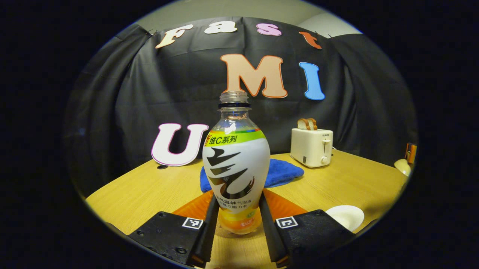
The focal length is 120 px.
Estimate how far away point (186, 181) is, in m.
0.35
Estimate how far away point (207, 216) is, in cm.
7.6
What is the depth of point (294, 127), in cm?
63.1
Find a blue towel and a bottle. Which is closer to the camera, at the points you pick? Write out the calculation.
Blue towel: pixel (283, 171), depth ≈ 32.2 cm
Bottle: pixel (237, 156), depth ≈ 7.8 cm
Depths: 7.8 < 32.2
Answer: bottle
